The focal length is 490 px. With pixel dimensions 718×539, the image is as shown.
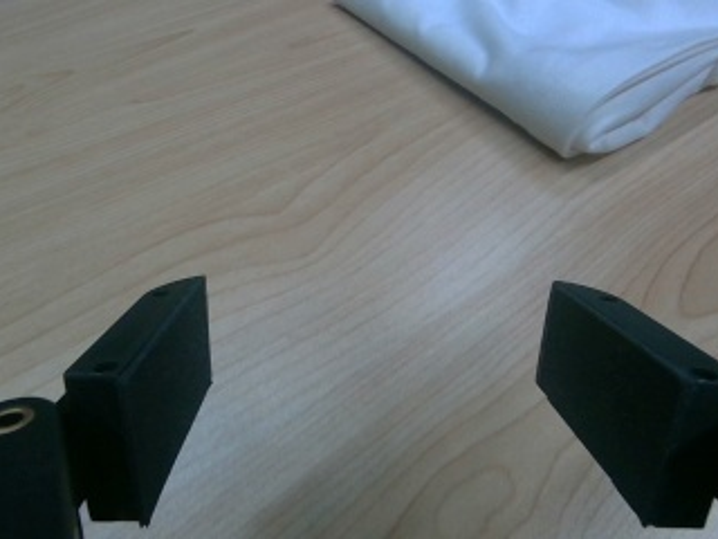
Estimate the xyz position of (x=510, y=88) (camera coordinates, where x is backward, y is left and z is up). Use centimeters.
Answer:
(-20.9, -6.3, 7.6)

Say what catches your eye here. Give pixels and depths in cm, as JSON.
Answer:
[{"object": "cloth", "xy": [580, 59], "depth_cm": 20.3}]

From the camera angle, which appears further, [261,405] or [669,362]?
[261,405]

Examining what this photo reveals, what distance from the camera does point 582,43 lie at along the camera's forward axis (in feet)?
0.747

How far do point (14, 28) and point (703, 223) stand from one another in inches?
14.91

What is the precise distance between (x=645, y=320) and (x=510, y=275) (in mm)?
88

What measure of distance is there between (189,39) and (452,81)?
0.152 metres

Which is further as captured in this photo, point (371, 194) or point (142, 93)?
point (142, 93)

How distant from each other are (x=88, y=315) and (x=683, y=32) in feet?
0.922

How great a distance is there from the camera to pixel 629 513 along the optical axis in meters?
0.126

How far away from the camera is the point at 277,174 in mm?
203

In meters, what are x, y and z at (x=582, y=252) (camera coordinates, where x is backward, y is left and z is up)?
(-0.177, -0.079, 0.006)

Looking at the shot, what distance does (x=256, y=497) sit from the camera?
12.5 centimetres

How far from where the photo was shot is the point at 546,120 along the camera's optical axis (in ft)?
0.651

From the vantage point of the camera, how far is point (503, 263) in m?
0.174

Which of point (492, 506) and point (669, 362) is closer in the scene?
point (669, 362)

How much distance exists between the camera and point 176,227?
0.184 m

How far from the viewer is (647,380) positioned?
7.4cm
